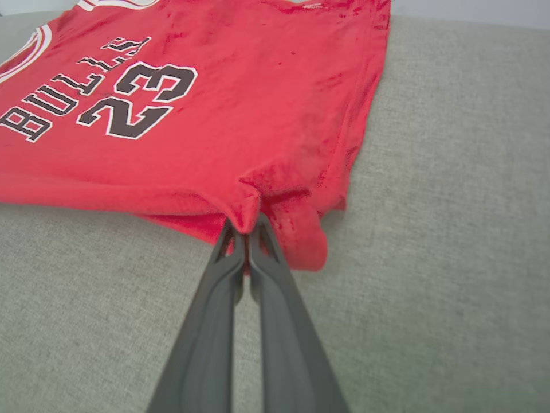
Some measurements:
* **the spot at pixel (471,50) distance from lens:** 9.6 inches
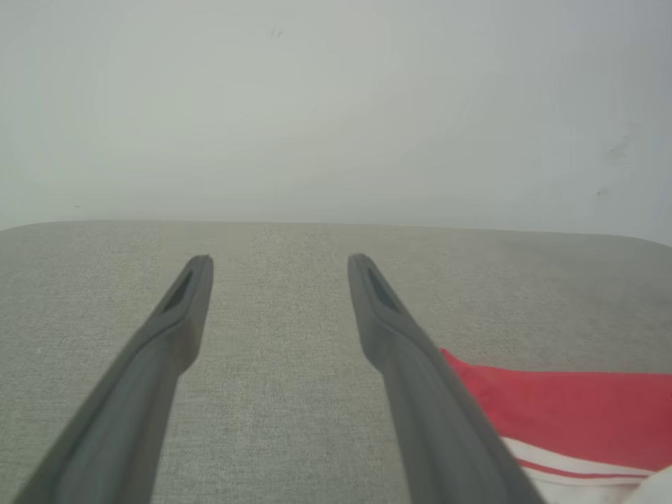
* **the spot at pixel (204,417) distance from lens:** 8.5 inches
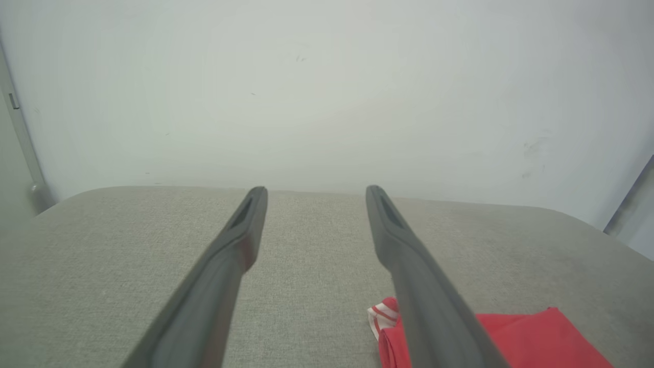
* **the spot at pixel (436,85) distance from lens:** 25.3 inches
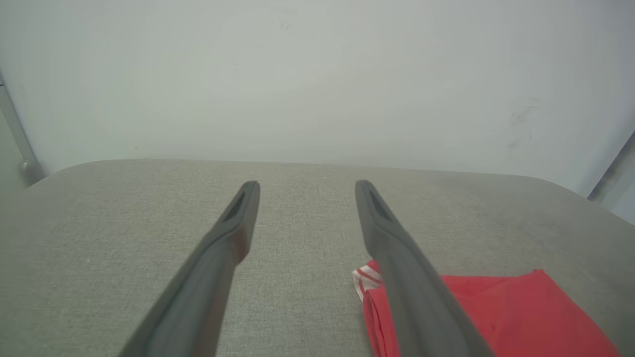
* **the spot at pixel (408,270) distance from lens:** 2.5 inches
